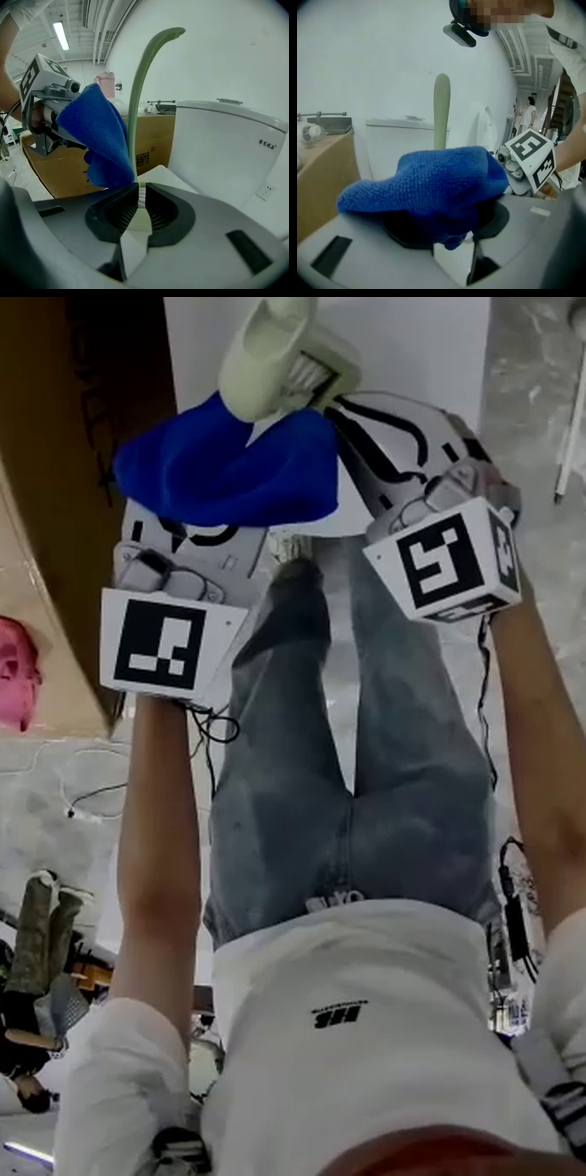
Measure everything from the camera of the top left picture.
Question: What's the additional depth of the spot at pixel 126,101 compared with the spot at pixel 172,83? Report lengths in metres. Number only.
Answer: 0.828

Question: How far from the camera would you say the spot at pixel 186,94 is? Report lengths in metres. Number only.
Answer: 0.459

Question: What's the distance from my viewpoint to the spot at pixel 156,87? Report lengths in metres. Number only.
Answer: 0.668

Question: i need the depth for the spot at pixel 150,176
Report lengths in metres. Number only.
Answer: 0.351

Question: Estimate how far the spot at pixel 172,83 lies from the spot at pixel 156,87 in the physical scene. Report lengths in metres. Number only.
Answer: 0.190

